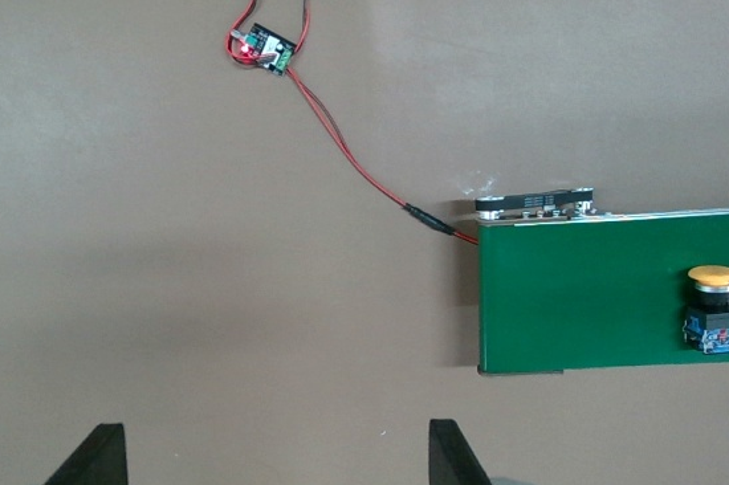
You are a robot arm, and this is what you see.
Is the small circuit board located at (272, 51) narrower than 1.9cm or not? Return a boolean.
false
with the small circuit board located at (272, 51) as reference, is the yellow-capped button up or down in the image
down
Going by the photo, to move the yellow-capped button to where the small circuit board located at (272, 51) is, would you go right or left?
left
